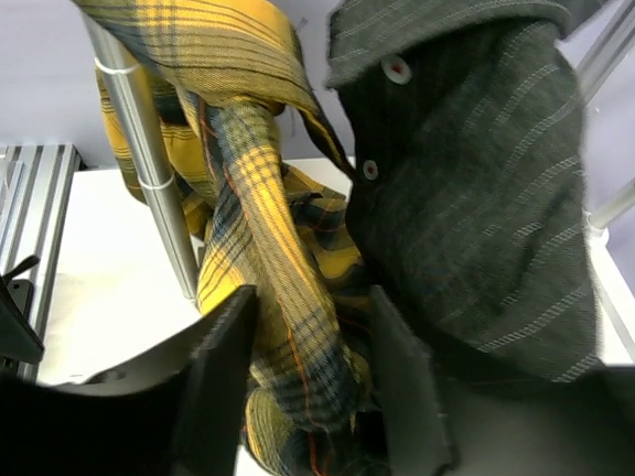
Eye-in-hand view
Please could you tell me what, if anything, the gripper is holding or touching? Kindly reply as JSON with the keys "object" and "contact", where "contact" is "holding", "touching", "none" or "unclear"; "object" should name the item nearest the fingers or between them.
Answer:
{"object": "yellow and dark plaid fabric", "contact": "unclear"}
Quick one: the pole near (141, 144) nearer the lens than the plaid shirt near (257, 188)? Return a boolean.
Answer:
False
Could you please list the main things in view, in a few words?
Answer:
Yellow and dark plaid cloth, dark striped garment with buttons, metal poles, black gripper fingers
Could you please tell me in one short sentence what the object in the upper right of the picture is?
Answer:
It is a dark grey piece of clothing with thin pale stripes and buttons.
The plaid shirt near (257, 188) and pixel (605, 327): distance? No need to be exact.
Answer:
57 cm.
